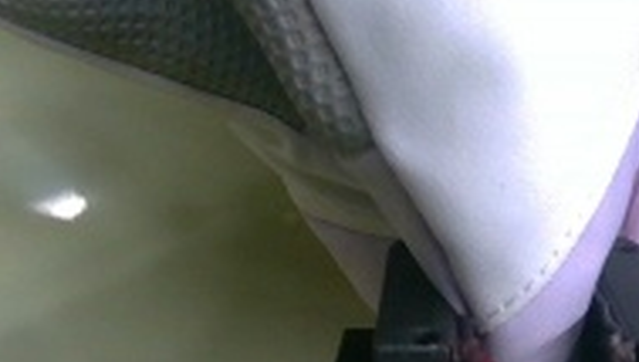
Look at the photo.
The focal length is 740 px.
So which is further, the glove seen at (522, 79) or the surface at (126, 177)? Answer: Looks like the surface at (126, 177).
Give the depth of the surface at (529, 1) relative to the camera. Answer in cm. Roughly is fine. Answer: Close to 7 cm.
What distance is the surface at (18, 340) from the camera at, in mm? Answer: I'd estimate 151 mm.
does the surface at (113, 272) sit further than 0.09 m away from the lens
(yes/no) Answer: Yes
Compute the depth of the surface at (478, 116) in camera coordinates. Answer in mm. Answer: Depth: 72 mm.
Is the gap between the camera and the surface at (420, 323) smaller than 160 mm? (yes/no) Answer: Yes
